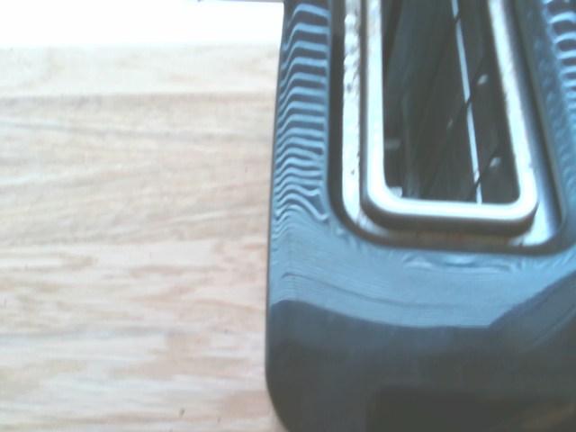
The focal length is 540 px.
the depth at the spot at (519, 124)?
0.139 m
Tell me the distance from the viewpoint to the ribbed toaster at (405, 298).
0.112 m
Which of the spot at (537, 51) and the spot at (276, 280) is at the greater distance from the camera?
the spot at (537, 51)
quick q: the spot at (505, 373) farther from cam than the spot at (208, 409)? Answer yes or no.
no
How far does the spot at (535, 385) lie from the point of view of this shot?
0.105 m
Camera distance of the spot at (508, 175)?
0.134 m
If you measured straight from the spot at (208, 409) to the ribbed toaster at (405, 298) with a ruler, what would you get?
0.161 m
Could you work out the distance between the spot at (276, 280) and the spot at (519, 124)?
0.075 m
